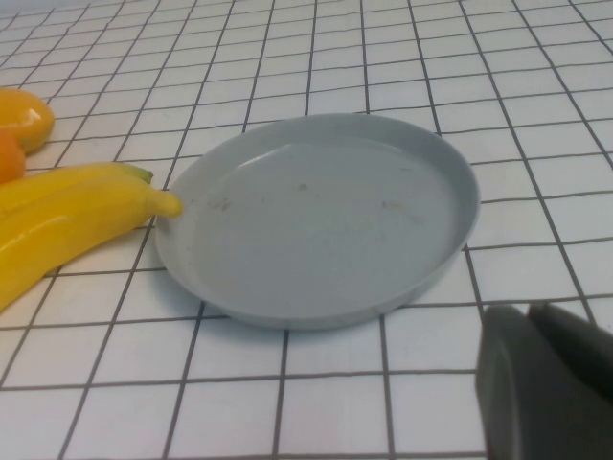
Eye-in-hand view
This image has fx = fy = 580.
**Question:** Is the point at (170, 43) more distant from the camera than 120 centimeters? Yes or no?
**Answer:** No

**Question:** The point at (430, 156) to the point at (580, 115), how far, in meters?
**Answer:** Best guess: 0.120 meters.

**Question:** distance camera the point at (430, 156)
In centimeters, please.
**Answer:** The camera is 37.3 centimeters from the point at (430, 156).

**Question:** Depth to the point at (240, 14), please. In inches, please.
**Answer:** It's 25.6 inches away.

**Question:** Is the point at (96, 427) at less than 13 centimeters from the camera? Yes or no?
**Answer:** No

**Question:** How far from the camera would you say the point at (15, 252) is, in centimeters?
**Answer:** Around 32.9 centimeters.

